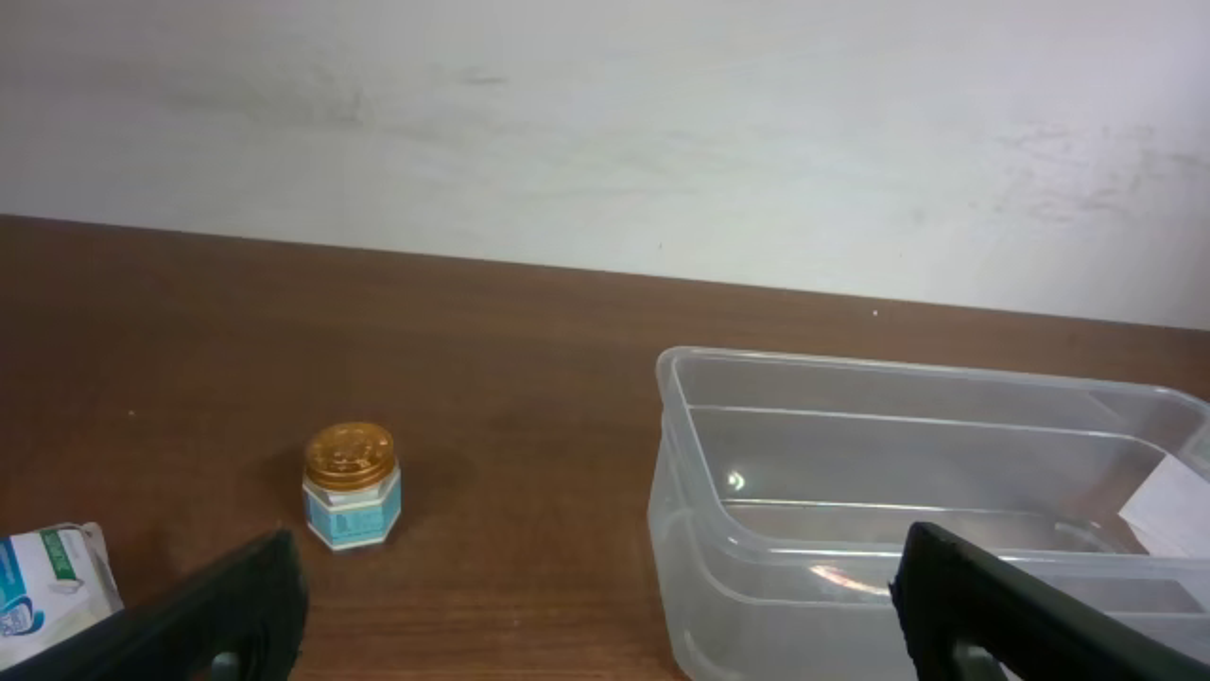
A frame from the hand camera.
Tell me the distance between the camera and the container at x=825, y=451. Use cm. The container at x=825, y=451 sits about 35.2 cm away.
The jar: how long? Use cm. I'd say 5.8 cm.
